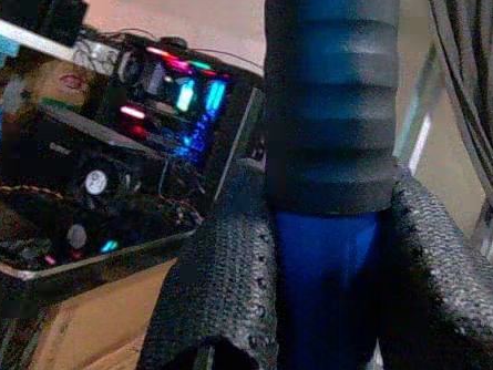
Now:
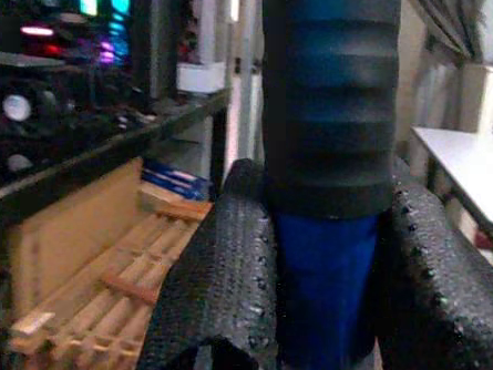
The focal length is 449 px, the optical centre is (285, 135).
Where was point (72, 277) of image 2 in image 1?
[82, 367]
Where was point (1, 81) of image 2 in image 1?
[90, 154]
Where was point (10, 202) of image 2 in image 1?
[62, 278]
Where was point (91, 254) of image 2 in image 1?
[107, 345]
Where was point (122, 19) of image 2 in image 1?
[208, 121]
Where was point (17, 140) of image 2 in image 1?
[82, 209]
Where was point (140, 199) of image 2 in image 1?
hidden
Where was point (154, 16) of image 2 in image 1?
[240, 129]
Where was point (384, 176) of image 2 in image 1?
on the gripper
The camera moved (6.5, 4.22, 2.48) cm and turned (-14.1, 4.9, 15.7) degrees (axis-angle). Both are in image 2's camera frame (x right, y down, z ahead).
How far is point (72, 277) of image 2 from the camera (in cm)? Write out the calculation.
Match in image 1: (82, 367)
Lens distortion: small
Corrected for the turn = (82, 367) rotated by (14.1, -4.9, -15.7) degrees = (110, 293)
Parallax in x = 110 - 72 = 38 px
Pixels from centre = 110 - 285 = -175 px
Depth = (focal length · move right - pixels from centre · move ahead) / parallax = (449 · 6.5 - (-175) · 2.48) / 38 = (2918.5 - (-434)) / 38 = 3352.5 / 38 = 88.2 cm
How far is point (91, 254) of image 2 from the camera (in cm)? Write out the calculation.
Match in image 1: (107, 345)
Lens distortion: small
Corrected for the turn = (107, 345) rotated by (14.1, -4.9, -15.7) degrees = (126, 269)
Parallax in x = 126 - 91 = 35 px
Pixels from centre = 126 - 285 = -159 px
Depth = (focal length · move right - pixels from centre · move ahead) / parallax = (449 · 6.5 - (-159) · 2.48) / 35 = (2918.5 - (-394.32)) / 35 = 3312.82 / 35 = 94.7 cm
